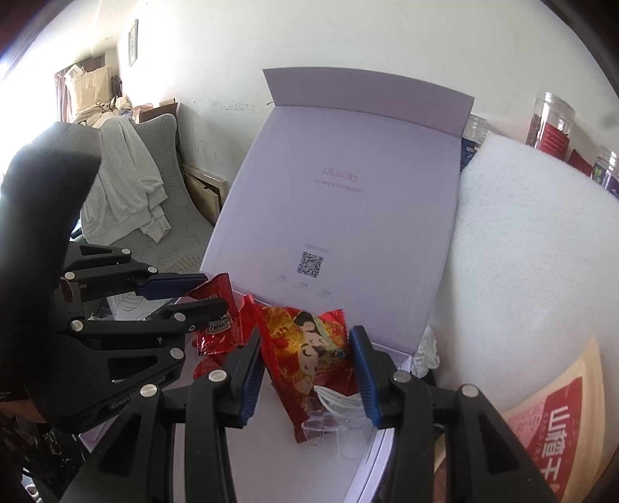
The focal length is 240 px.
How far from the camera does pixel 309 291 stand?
8.04 inches

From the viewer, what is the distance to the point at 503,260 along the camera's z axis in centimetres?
13.5

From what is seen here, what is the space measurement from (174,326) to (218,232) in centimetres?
14.0

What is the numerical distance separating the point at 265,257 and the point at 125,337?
0.145 meters

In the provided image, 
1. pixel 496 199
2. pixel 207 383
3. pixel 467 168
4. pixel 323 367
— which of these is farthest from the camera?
pixel 467 168

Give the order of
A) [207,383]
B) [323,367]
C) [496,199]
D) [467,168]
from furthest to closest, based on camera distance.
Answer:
[467,168]
[496,199]
[323,367]
[207,383]

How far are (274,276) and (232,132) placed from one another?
0.594 m

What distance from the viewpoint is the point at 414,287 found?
182mm

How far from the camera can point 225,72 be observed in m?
0.481

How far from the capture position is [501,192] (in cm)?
14.1

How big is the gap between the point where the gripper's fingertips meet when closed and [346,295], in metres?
0.075

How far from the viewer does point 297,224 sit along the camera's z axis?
0.214 metres

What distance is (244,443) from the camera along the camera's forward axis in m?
0.166

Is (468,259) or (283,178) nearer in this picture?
(468,259)

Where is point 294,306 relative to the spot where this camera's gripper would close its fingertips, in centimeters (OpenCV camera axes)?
(-1.2, -0.3, 7.7)

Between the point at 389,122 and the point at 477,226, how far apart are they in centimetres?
13.9

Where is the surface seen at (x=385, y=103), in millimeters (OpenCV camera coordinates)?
(80, -169, 193)

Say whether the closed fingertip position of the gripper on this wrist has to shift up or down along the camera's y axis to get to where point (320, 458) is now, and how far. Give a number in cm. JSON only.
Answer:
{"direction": "down", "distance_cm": 13.0}

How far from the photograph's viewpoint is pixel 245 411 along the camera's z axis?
2.71 inches

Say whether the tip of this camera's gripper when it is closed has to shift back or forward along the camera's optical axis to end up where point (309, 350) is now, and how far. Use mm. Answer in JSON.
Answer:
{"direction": "back", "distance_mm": 24}

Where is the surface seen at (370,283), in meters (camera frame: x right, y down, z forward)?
(0.052, 0.013, 0.192)

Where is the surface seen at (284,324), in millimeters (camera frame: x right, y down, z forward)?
(-11, 28, 115)

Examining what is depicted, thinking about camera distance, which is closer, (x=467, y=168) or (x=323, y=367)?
(x=323, y=367)

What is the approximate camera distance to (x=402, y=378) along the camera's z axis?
74 mm

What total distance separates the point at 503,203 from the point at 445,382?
178 millimetres

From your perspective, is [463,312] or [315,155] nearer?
[463,312]

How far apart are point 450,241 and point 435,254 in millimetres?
21
